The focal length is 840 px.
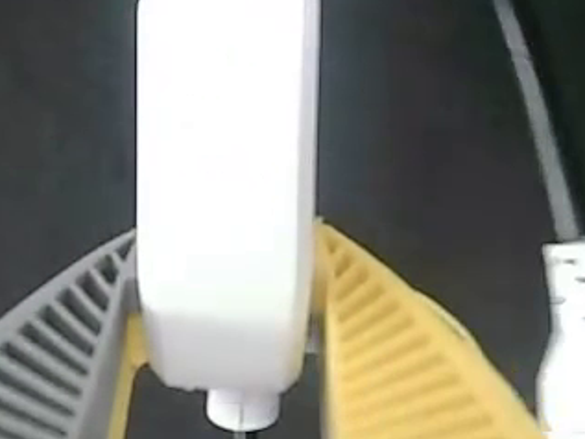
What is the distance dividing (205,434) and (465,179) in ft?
0.31

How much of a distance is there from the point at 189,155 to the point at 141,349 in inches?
1.08

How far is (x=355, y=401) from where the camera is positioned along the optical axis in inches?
3.79

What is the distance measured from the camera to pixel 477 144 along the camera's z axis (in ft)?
0.58

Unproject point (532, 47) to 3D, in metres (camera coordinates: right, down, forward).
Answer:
(0.048, -0.034, 0.168)

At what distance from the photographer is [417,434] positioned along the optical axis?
92 mm

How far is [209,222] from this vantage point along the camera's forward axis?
0.11m

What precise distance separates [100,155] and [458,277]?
0.329 ft

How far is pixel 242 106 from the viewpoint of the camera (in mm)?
103

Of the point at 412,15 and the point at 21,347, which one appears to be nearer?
the point at 21,347

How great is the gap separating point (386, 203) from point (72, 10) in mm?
103

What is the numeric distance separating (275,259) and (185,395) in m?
0.12

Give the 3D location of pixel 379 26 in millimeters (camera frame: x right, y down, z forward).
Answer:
(19, -42, 183)

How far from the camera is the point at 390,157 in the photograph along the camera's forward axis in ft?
0.61

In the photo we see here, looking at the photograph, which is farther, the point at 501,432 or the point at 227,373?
the point at 227,373

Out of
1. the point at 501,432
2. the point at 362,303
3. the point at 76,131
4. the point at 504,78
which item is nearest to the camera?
the point at 501,432

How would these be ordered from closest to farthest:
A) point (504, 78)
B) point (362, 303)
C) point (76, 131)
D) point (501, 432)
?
1. point (501, 432)
2. point (362, 303)
3. point (504, 78)
4. point (76, 131)

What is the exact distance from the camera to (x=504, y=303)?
0.584ft

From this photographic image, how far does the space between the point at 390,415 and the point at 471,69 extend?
3.91 inches

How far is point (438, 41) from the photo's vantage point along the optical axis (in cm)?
17.7

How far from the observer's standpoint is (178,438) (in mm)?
222

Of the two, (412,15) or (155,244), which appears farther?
(412,15)

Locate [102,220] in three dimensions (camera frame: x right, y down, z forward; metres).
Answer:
(-0.051, 0.000, 0.225)
